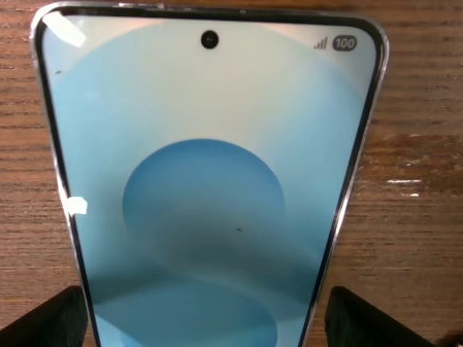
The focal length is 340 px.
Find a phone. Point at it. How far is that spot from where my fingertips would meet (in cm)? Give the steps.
Where the fingertips would meet: pixel (206, 304), depth ~ 9.5 cm
Phone: pixel (210, 101), depth ~ 7.2 cm
Ahead = object depth - fingertip depth = 7.2 - 9.5 = -2.3 cm
Right of the fingertips ~ 0.1 cm
Down from the fingertips ~ -5.2 cm
Total distance = sqrt(ahead**2 + right**2 + down**2) = sqrt((-2.3)**2 + 0.1**2 + (-5.2)**2) = 5.7 cm
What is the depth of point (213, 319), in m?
0.10
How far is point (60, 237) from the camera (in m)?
0.10
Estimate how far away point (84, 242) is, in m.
0.09
